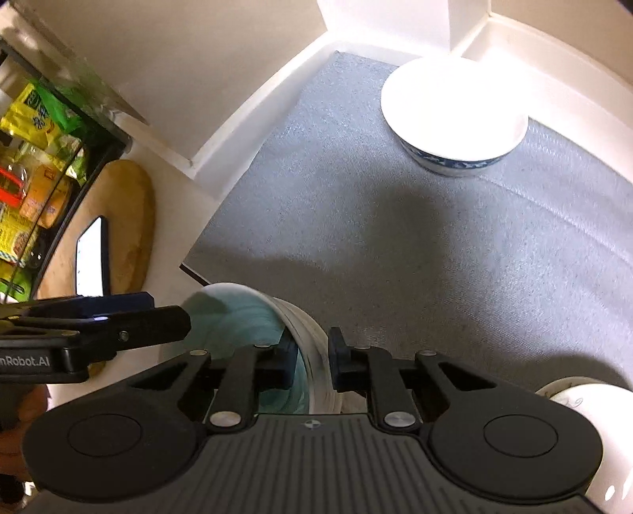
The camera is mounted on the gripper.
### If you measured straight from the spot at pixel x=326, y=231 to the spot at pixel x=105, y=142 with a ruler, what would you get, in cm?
44.3 cm

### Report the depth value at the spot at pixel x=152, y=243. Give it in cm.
32.0 cm

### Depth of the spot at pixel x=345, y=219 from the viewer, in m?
0.246 m

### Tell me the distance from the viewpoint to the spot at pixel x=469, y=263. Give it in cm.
20.5 cm

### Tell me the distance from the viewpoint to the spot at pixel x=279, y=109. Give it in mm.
283 mm

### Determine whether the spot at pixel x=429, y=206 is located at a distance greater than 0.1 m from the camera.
yes

